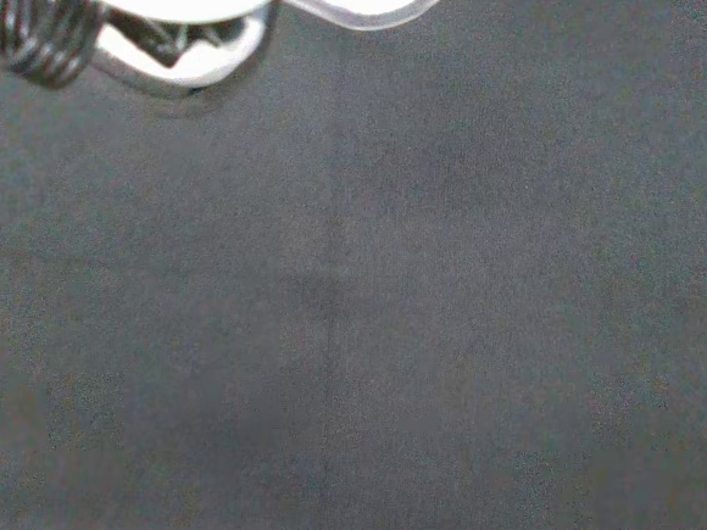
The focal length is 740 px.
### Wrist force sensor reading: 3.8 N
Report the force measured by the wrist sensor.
3.8 N

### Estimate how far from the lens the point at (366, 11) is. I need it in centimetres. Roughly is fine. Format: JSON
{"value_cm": 29}

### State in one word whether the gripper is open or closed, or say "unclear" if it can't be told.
Unclear

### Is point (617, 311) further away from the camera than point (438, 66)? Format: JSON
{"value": false}

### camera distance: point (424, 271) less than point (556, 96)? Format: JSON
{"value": true}

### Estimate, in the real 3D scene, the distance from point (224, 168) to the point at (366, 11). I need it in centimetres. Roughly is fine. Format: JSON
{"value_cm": 9}

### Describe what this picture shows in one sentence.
A plain dark grey, cloth-like surface with faint creases fills most of the view, with white rounded parts and a dark coiled piece at the top edge.

